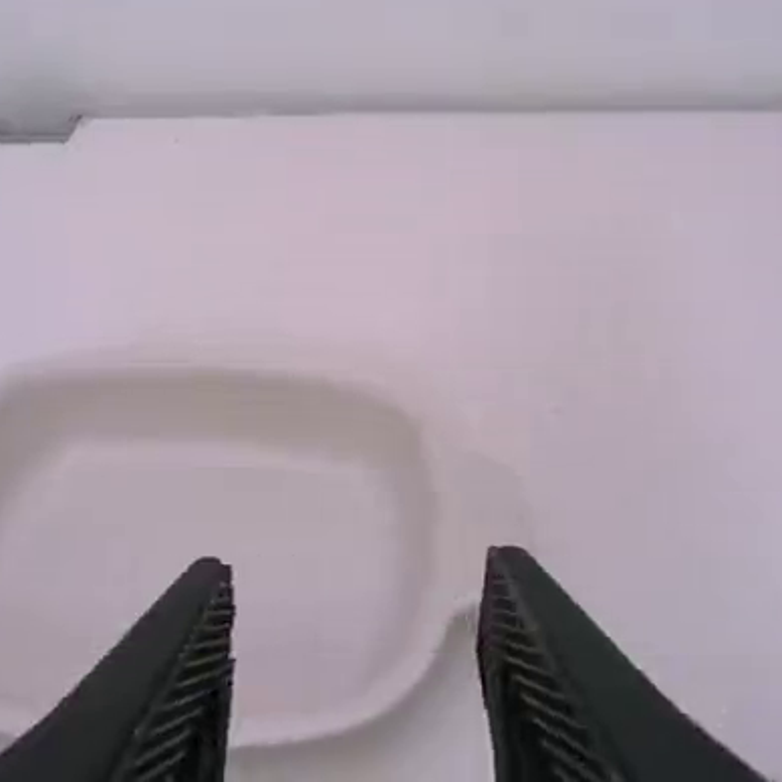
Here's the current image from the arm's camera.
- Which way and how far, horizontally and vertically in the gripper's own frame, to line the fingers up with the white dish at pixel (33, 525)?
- 12.7 centimetres to the left, then 13.7 centimetres down
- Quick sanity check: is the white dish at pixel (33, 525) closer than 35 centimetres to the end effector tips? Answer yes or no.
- yes
